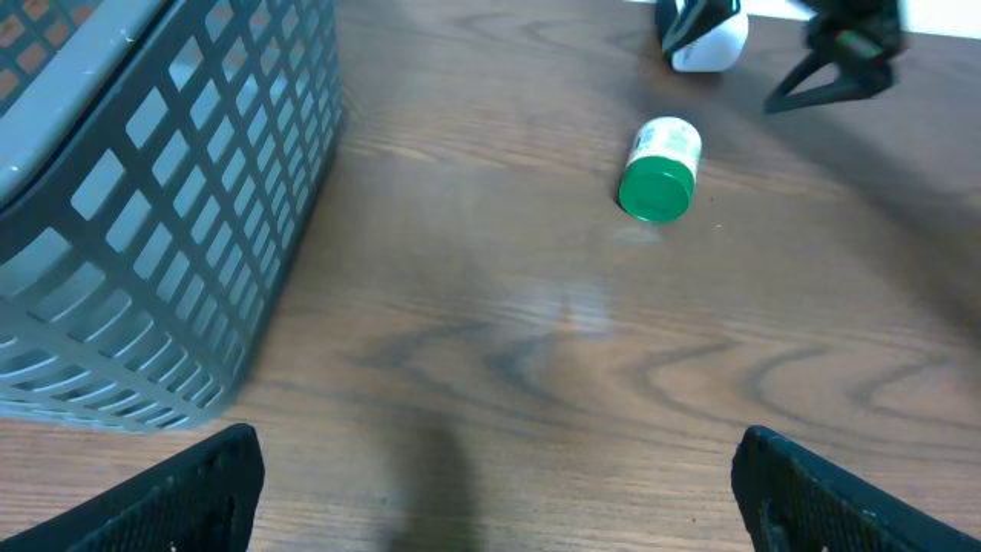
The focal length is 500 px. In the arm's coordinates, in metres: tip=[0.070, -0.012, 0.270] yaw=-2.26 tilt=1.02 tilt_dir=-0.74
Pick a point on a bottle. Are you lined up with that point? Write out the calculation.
Bottle: at (662, 163)
Going straight down, the gripper lands at: (455, 550)
Gap right in the image ≈ 0.170 m
Gap up in the image ≈ 0.306 m
Image right, in the arm's axes = (cos(yaw), sin(yaw)) = (cos(-2.26), sin(-2.26)) = (-0.636, -0.772)
Image up, in the arm's axes = (-sin(yaw), cos(yaw)) = (0.772, -0.636)
Move = gap right × image right + gap up × image up = 0.170 × (-0.636, -0.772) + 0.306 × (0.772, -0.636) = (0.128, -0.326) m
Goal = tip + move = (0.070, -0.012) + (0.128, -0.326) = (0.198, -0.338) m
Length of the move = √(0.128² + (-0.326)²) = 0.350 m
Lined up (within 0.02 m)? 0.350 ≥ 0.02, so no
